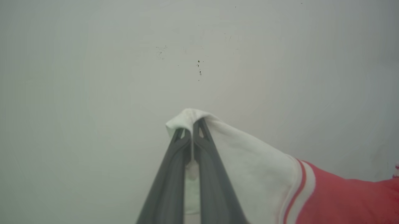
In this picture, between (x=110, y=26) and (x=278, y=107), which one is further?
(x=278, y=107)

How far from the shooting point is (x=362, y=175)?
474mm

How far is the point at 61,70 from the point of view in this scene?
1.194ft

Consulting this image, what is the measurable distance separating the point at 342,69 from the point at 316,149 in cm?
27.3

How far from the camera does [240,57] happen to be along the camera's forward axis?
444 millimetres

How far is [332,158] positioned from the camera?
0.451m

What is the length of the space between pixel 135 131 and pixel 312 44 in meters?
0.593

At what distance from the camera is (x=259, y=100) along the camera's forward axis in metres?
0.438

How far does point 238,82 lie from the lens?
17.76 inches

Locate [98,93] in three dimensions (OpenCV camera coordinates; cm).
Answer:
(-25.8, -3.6, 38.9)

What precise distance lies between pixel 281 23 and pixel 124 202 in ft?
2.184

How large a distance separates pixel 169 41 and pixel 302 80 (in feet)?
1.320

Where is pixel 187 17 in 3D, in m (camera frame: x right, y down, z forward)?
(-0.029, -0.238, 0.403)

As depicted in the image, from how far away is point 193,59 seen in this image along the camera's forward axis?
42.3 cm

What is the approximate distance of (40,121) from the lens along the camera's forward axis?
362 mm

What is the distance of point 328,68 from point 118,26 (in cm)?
62.3

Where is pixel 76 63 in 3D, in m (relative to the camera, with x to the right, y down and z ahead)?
(-0.301, -0.109, 0.369)

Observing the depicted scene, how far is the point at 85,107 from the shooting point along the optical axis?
38.7 centimetres

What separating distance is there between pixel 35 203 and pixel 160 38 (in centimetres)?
53.3
